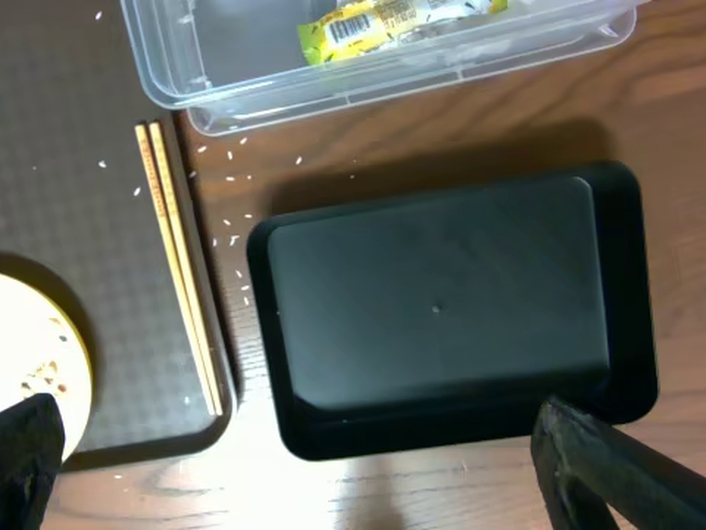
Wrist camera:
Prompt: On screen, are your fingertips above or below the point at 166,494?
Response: above

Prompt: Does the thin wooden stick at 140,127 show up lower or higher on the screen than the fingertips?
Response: higher

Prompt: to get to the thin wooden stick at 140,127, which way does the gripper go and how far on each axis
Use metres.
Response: left 0.120 metres, up 0.013 metres, forward 0.308 metres

